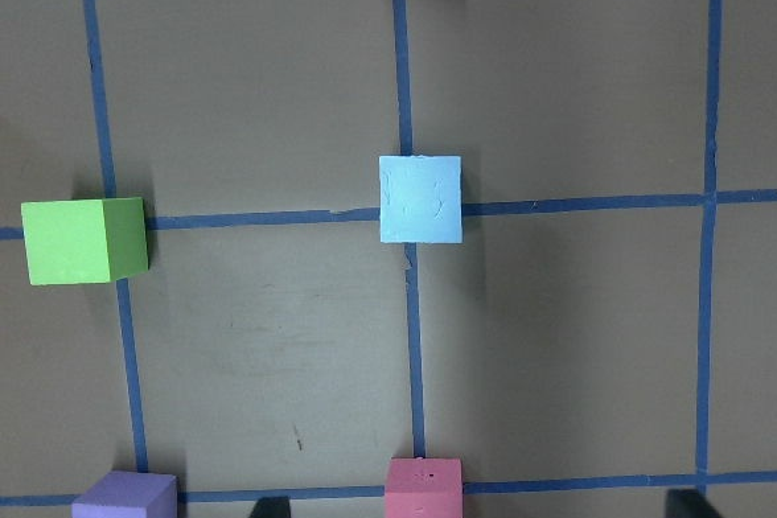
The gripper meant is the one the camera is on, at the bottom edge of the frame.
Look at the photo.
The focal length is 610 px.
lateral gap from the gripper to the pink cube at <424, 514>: left: 14 mm
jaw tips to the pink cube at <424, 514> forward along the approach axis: 309 mm
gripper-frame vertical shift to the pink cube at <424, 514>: down: 157 mm
